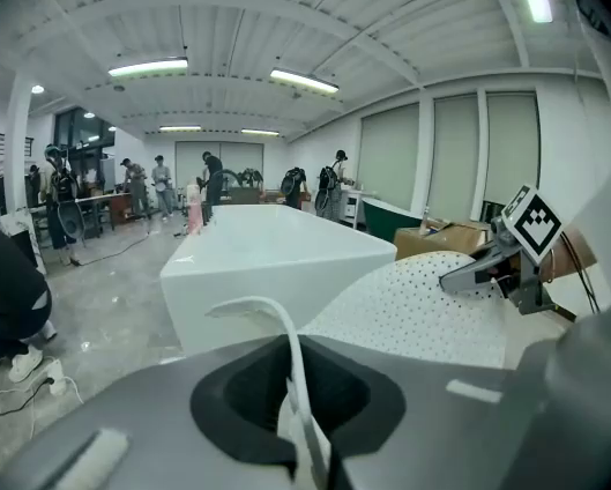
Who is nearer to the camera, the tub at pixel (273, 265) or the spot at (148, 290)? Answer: the tub at pixel (273, 265)
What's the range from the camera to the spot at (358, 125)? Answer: 3.63 m
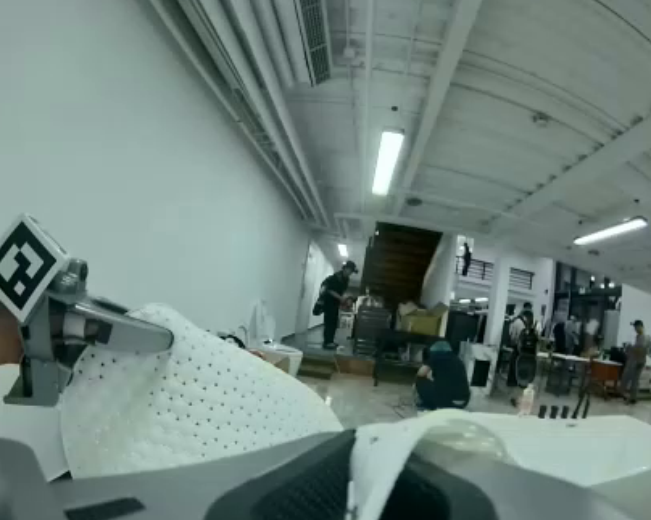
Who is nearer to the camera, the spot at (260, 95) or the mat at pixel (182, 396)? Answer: the mat at pixel (182, 396)
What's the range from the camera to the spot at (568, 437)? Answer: 0.75 m
